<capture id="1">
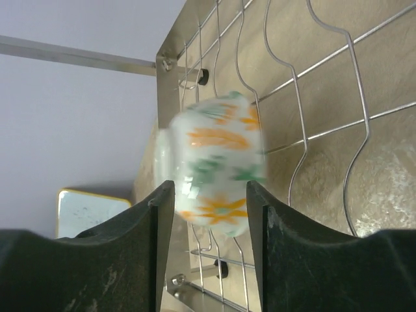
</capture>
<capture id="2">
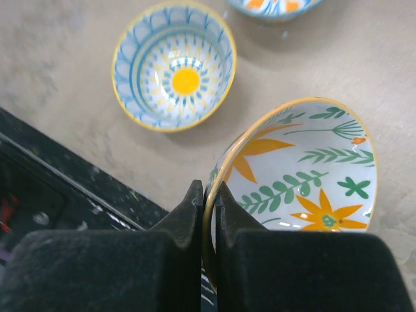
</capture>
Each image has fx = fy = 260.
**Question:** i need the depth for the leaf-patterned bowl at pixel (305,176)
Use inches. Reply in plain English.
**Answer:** Maybe 6.6 inches.

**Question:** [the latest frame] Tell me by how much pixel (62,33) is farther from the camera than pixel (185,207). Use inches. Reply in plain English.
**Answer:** Pixel (62,33) is 8.9 inches farther back.

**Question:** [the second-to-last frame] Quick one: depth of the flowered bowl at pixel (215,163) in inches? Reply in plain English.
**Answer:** 6.1 inches.

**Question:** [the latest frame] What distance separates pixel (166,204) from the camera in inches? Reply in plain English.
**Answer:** Approximately 11.2 inches.

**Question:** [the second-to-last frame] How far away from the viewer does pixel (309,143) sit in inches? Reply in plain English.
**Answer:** 8.1 inches.

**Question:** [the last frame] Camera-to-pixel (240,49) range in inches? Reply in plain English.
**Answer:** About 11.0 inches.

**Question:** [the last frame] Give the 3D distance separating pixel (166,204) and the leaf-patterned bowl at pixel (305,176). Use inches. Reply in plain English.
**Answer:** The distance is about 6.6 inches.

